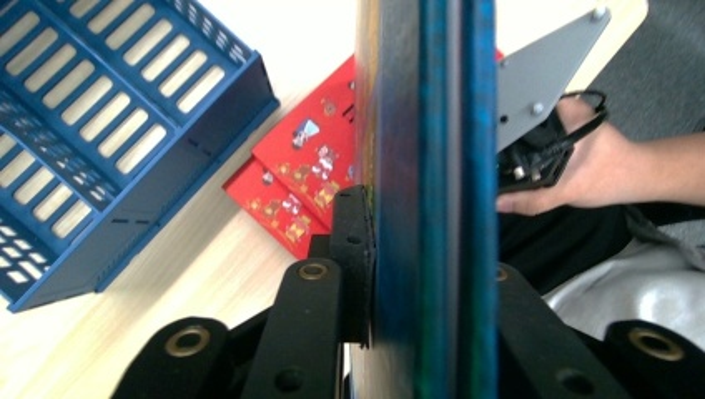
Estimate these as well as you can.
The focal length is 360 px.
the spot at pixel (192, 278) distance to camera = 34.7 cm
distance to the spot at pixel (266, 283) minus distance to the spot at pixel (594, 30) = 17.2 cm
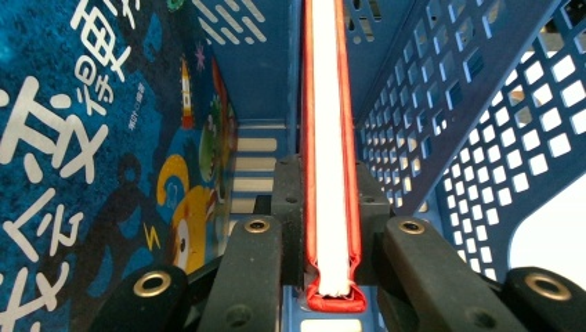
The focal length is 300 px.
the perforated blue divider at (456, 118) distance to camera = 14.7 cm
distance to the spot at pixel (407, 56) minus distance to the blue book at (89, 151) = 10.6 cm
